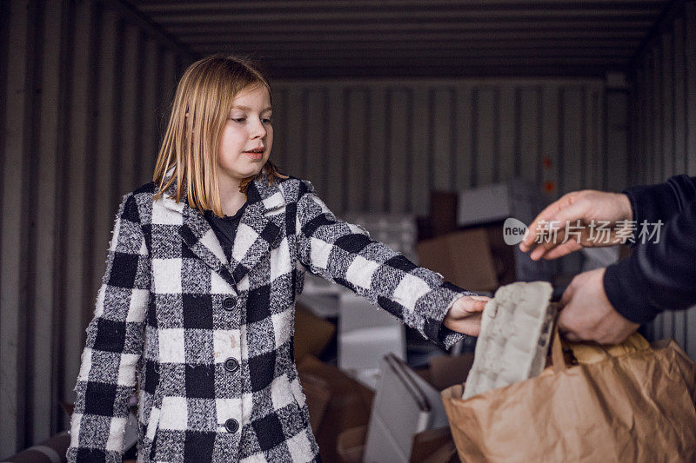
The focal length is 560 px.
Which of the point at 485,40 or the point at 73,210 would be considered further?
the point at 485,40

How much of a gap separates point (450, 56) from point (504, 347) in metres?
3.42

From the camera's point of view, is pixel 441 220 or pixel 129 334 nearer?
pixel 129 334

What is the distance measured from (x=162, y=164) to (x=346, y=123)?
3313 millimetres

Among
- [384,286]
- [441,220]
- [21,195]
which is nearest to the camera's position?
[384,286]

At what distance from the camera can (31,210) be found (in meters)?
2.52

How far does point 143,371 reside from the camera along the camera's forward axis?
140 cm

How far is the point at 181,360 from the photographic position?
132cm

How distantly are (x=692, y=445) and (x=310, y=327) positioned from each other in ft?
8.97

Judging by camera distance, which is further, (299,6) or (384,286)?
(299,6)

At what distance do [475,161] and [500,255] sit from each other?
1121 mm

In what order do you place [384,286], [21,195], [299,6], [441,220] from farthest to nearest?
[441,220], [299,6], [21,195], [384,286]

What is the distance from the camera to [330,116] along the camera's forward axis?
15.4ft

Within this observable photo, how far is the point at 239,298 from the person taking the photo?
132cm

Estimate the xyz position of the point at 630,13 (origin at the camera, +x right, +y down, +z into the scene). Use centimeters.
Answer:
(163, -126, 321)

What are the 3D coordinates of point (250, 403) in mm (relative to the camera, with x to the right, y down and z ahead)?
(-228, 401, 1298)

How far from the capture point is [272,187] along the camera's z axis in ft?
4.85

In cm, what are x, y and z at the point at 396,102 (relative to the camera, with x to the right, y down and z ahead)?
(40, -108, 464)

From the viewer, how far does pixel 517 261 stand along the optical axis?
140 inches

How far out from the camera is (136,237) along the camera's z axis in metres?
1.37

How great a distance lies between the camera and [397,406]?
2459mm

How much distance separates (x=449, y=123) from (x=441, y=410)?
276cm

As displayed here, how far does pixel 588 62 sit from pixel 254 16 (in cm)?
243
